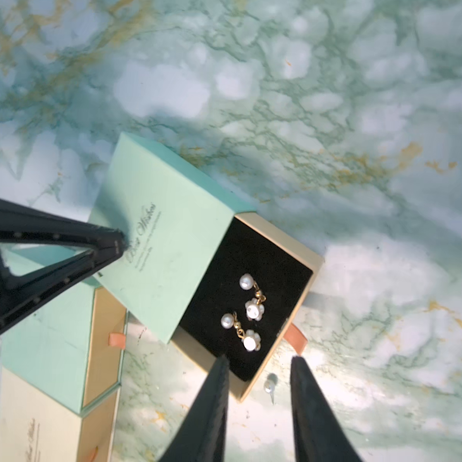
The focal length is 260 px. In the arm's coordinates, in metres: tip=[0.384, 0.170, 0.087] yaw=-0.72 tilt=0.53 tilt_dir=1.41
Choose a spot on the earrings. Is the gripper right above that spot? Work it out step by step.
Earrings: pixel (255, 310)
Spot straight below the gripper: (279, 323)
Error right in the image ≈ -0.015 m
Error up in the image ≈ 0.004 m
Image right, in the arm's axes = (cos(yaw), sin(yaw)) = (cos(-0.72), sin(-0.72)) = (0.752, -0.659)
Image up, in the arm's axes = (-sin(yaw), cos(yaw)) = (0.659, 0.752)
Move = error right × image right + error up × image up = -0.015 × (0.752, -0.659) + 0.004 × (0.659, 0.752) = (-0.009, 0.013) m
New position = tip + move = (0.384, 0.170) + (-0.009, 0.013) = (0.375, 0.183) m
Length of the move = √((-0.009)² + 0.013²) = 0.016 m
Lined up (within 0.02 m)? 0.016 < 0.02, so yes
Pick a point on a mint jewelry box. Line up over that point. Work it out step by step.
Mint jewelry box: pixel (164, 238)
Spot straight below the gripper: (279, 323)
Error right in the image ≈ -0.070 m
Error up in the image ≈ 0.041 m
Image right, in the arm's axes = (cos(yaw), sin(yaw)) = (cos(-0.72), sin(-0.72)) = (0.752, -0.659)
Image up, in the arm's axes = (-sin(yaw), cos(yaw)) = (0.659, 0.752)
Move = error right × image right + error up × image up = -0.070 × (0.752, -0.659) + 0.041 × (0.659, 0.752) = (-0.026, 0.077) m
New position = tip + move = (0.384, 0.170) + (-0.026, 0.077) = (0.358, 0.247) m
Length of the move = √((-0.026)² + 0.077²) = 0.081 m
Already lined up (within 0.02 m)? 0.081 ≥ 0.02, so no
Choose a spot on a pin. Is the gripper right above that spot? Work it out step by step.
Pin: pixel (268, 385)
Spot straight below the gripper: (279, 323)
Error right in the image ≈ -0.012 m
Error up in the image ≈ -0.049 m
Image right, in the arm's axes = (cos(yaw), sin(yaw)) = (cos(-0.72), sin(-0.72)) = (0.752, -0.659)
Image up, in the arm's axes = (-sin(yaw), cos(yaw)) = (0.659, 0.752)
Move = error right × image right + error up × image up = -0.012 × (0.752, -0.659) + (-0.049) × (0.659, 0.752) = (-0.041, -0.029) m
New position = tip + move = (0.384, 0.170) + (-0.041, -0.029) = (0.343, 0.141) m
Length of the move = √((-0.041)² + (-0.029)²) = 0.050 m
Lined up (within 0.02 m)? 0.050 ≥ 0.02, so no
